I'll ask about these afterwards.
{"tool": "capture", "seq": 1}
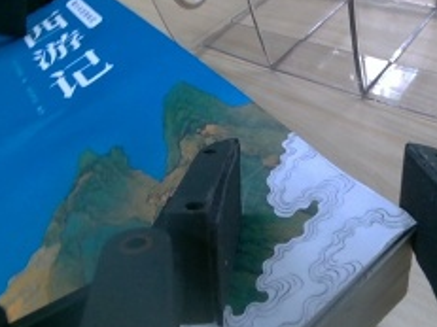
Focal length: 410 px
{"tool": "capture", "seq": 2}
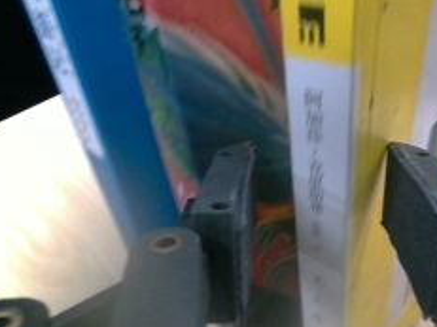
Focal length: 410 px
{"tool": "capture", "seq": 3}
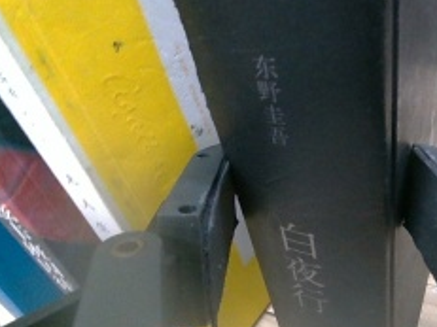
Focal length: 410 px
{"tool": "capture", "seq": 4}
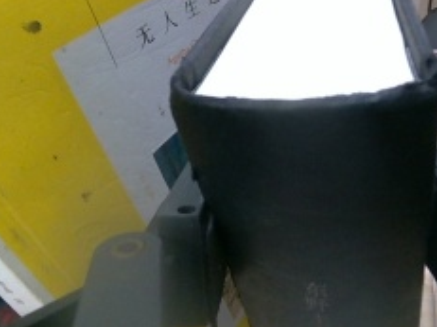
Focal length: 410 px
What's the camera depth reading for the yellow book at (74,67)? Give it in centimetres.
12.0 centimetres.

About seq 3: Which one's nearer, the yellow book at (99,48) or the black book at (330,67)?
The black book.

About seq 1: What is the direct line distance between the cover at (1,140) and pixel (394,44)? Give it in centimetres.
25.2 centimetres.

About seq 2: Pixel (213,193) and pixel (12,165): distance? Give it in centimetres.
36.9 centimetres.

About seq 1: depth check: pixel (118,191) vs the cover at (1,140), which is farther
The cover at (1,140).

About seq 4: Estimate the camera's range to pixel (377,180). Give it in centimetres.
5.9 centimetres.

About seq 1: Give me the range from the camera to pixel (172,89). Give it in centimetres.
16.9 centimetres.

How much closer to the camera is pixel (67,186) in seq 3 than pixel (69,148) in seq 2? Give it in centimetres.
27.7 centimetres.

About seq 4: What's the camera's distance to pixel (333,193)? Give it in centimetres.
6.2 centimetres.

